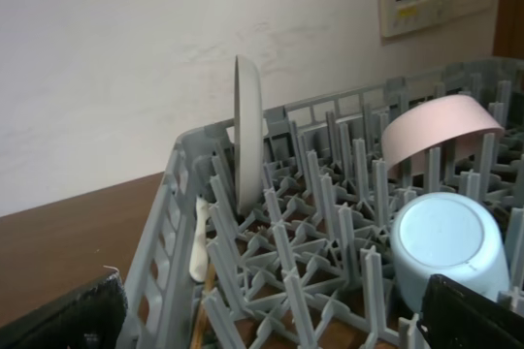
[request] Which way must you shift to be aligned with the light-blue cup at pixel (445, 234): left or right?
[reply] Looks like right.
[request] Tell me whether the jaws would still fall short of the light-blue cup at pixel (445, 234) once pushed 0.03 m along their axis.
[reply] yes
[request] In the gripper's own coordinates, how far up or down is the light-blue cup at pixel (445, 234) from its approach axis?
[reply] Move the gripper 0.036 m down.
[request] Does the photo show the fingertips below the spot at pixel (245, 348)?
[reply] No.
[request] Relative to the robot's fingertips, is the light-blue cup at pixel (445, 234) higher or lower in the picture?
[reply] In the picture, the light-blue cup at pixel (445, 234) appears higher than the robot's fingertips.
